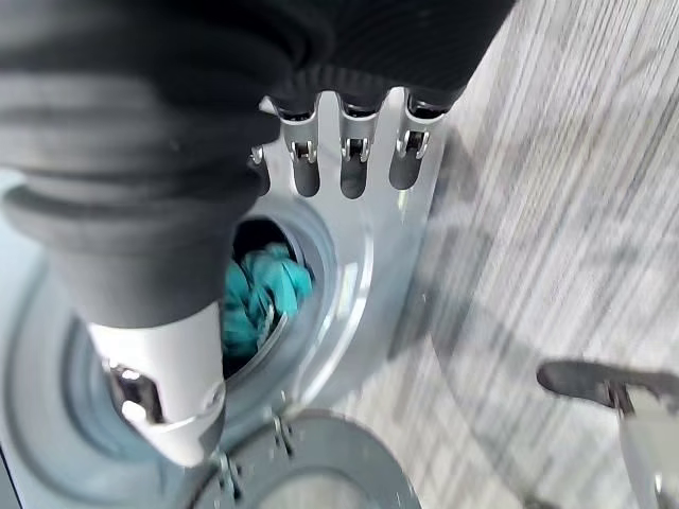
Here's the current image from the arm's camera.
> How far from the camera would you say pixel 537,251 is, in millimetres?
Estimated at 557 millimetres.
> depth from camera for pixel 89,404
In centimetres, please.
Somewhere near 28.7 centimetres.
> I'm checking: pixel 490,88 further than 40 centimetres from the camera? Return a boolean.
true
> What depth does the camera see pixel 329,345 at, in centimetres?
About 55.3 centimetres from the camera.
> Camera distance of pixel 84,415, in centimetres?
28.9 centimetres or so.
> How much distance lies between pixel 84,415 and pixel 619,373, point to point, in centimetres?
Approximately 70.4 centimetres.
